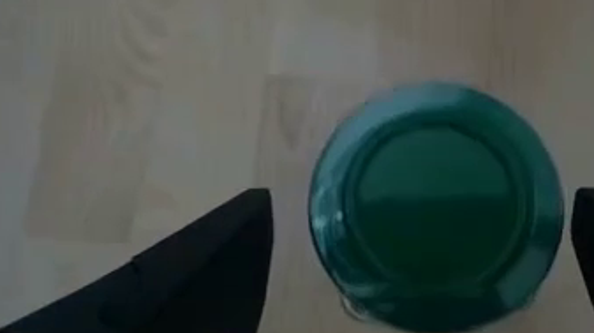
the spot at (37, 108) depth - 24.0 cm
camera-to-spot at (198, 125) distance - 22.5 cm
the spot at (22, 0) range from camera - 25.1 cm
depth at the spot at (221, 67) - 22.8 cm
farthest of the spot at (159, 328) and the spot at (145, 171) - the spot at (145, 171)
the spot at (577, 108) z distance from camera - 19.8 cm
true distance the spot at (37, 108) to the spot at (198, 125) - 6.7 cm
